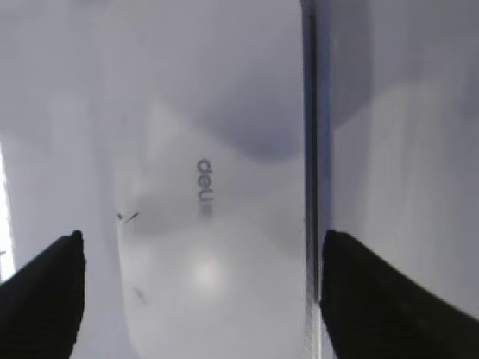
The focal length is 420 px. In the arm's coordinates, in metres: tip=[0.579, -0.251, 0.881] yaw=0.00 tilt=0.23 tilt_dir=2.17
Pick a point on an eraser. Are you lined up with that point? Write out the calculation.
Eraser: pixel (207, 179)
Going straight down, the gripper lands at: (207, 237)
Offset right in the image ≈ 0.000 m
Offset up in the image ≈ 0.020 m
Image right, in the arm's axes = (cos(yaw), sin(yaw)) = (cos(0.00), sin(0.00)) = (1.000, 0.000)
Image up, in the arm's axes = (-sin(yaw), cos(yaw)) = (0.000, 1.000)
Move = offset right × image right + offset up × image up = 0.000 × (1.000, 0.000) + 0.020 × (0.000, 1.000) = (0.000, 0.020) m
Goal = tip + move = (0.579, -0.251) + (0.000, 0.020) = (0.579, -0.231) m
Length of the move = √(0.000² + 0.020²) = 0.02000 m
Lined up (within 0.02 m)? 0.02000 ≥ 0.02, so no
